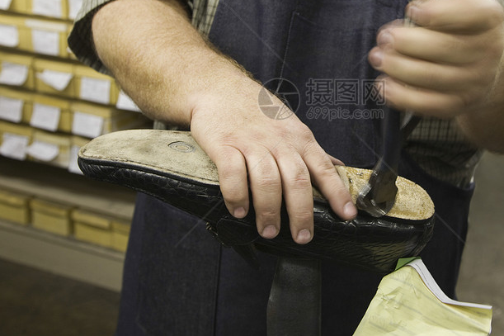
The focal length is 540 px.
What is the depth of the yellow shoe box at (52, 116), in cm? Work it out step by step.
Endpoints: (30, 110), (71, 117)
Real span ≈ 16.2 cm
Apparent span = √((71 - 30)² + (117 - 110)²) = 42 px
Depth = focal length × real span / apparent span = 540 × 16.2 / 42 = 208.3 cm
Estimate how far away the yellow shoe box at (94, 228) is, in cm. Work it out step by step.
Endpoints: (72, 220), (113, 232)
Real span ≈ 17.7 cm
Apparent span = √((113 - 72)² + (232 - 220)²) = 43 px
Depth = focal length × real span / apparent span = 540 × 17.7 / 43 = 222.3 cm
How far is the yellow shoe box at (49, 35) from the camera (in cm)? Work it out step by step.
Endpoints: (25, 28), (69, 28)
Real span ≈ 16.6 cm
Apparent span = 69 - 25 = 44 px
Depth = focal length × real span / apparent span = 540 × 16.6 / 44 = 203.7 cm
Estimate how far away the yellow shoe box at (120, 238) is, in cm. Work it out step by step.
Endpoints: (121, 221), (117, 250)
Real span ≈ 12.1 cm
Apparent span = √((121 - 117)² + (250 - 221)²) = 29 px
Depth = focal length × real span / apparent span = 540 × 12.1 / 29 = 225.3 cm
